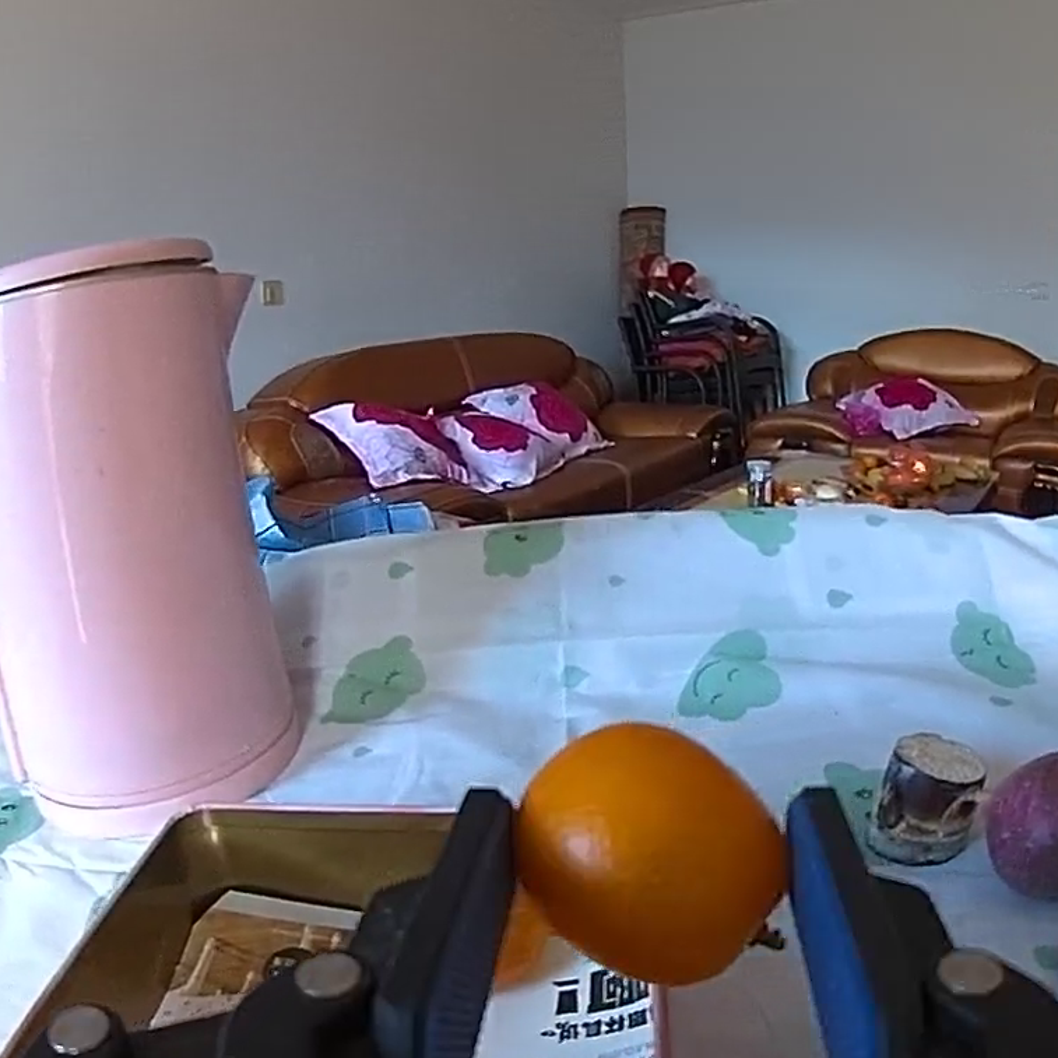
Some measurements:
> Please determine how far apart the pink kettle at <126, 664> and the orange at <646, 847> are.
Approximately 0.269 m
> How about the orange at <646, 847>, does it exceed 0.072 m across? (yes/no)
No
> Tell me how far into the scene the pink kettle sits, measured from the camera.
Approximately 0.285 m
